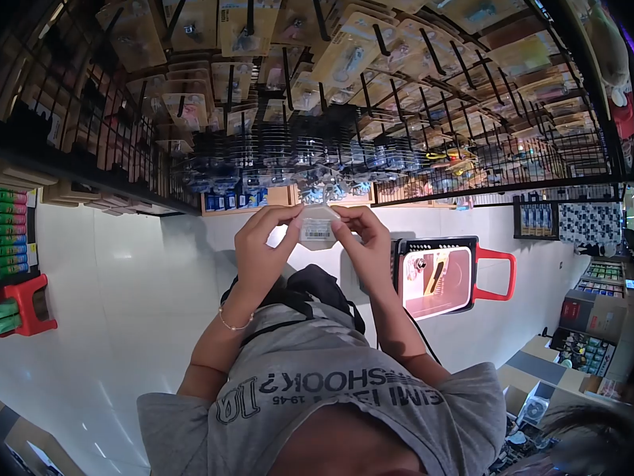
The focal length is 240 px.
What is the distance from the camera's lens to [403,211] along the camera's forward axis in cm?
155.2

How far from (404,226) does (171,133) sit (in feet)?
5.001

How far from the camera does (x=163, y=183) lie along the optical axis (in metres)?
0.554

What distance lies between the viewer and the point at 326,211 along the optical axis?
296 mm

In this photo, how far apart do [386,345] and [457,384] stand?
0.154 metres

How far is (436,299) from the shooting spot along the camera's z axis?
3.878 feet

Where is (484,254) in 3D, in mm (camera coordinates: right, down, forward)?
(829, 79, 992)

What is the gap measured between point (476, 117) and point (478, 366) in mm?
622

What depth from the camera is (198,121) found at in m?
0.367

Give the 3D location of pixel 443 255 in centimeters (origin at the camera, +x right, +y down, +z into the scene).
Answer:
(65.5, 9.1, 114.2)

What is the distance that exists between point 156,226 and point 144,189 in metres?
0.832

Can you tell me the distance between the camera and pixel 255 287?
11.42 inches

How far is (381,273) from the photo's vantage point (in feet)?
0.989

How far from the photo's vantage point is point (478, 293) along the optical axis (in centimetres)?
102.1

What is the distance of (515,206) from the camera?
1.981 m

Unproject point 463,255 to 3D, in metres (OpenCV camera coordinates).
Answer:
(0.746, 0.086, 1.076)
